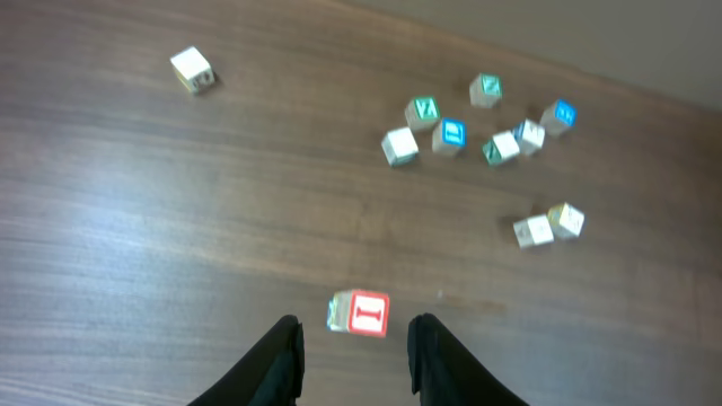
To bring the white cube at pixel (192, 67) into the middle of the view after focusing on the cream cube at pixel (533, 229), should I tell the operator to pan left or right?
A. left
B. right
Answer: A. left
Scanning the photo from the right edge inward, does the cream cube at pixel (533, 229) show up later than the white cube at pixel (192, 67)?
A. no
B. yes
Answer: A. no
